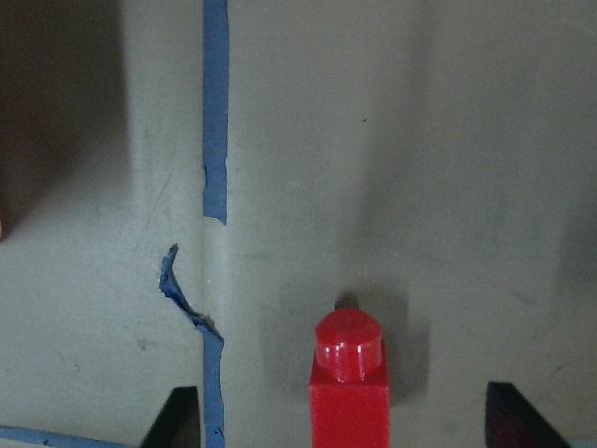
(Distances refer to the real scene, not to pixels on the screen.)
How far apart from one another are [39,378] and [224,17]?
0.199 metres

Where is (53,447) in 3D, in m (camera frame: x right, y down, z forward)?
(-0.133, 0.121, 0.255)

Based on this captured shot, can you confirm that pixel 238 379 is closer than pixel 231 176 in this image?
No

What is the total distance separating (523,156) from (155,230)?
0.152 meters

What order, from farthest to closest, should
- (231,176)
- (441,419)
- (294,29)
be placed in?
(441,419), (231,176), (294,29)

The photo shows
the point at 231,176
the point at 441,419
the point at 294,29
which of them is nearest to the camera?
the point at 294,29

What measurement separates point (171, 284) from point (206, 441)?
0.088 meters

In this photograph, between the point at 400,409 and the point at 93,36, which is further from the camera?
the point at 400,409

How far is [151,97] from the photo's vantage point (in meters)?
0.188

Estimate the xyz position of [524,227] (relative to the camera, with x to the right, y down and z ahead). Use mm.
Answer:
(89, 1, 184)

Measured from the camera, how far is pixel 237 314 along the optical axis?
0.214 meters

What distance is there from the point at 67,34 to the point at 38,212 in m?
0.078

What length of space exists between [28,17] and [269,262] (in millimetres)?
136

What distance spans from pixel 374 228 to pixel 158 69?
0.347 ft

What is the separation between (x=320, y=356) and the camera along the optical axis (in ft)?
0.613

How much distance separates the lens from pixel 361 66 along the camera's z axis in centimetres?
17.4

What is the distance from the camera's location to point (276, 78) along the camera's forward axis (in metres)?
0.179

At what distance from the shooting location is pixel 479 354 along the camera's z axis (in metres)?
0.203

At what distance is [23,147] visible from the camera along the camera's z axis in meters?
0.202

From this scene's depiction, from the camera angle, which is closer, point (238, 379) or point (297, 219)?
point (297, 219)

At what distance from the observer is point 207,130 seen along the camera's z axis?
18.9 cm

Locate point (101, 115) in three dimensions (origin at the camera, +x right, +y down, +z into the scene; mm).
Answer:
(-80, -44, 193)

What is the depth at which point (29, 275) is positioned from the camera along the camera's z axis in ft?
0.729
